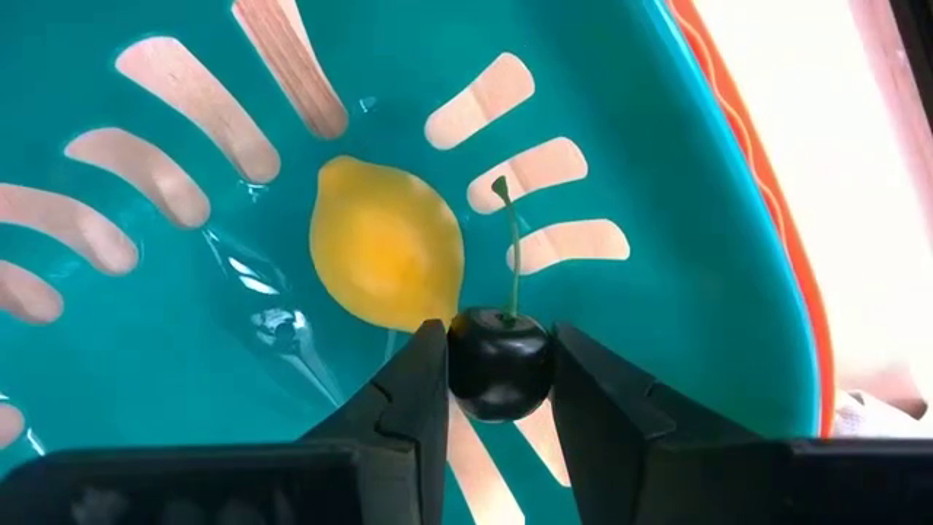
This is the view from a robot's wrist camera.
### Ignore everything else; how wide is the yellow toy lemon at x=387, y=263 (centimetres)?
5.3 centimetres

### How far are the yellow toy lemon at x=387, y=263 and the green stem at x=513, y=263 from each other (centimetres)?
4.5 centimetres

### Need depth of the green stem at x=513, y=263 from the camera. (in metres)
0.170 metres

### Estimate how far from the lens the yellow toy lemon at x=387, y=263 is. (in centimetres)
16.0 centimetres

